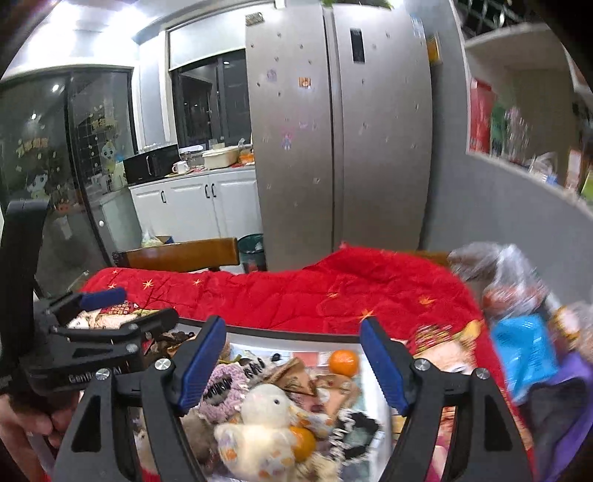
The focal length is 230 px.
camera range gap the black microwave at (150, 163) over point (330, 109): 0.6m.
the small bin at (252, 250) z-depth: 1.5m.
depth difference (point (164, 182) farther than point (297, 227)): 0.3m.
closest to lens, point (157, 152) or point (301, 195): Point (301, 195).
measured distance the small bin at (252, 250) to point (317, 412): 1.3m.
